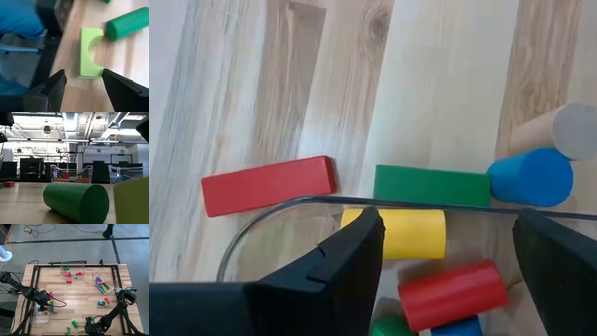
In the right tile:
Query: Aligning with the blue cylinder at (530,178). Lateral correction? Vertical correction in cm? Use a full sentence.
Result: Depth aside, aligning with the blue cylinder at (530,178) needs a move of 4.5 centimetres right and 0.1 centimetres up.
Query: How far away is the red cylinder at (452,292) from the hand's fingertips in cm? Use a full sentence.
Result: The distance from the fingertips to the red cylinder at (452,292) is 8.3 centimetres.
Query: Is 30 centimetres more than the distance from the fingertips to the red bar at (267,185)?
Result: Yes.
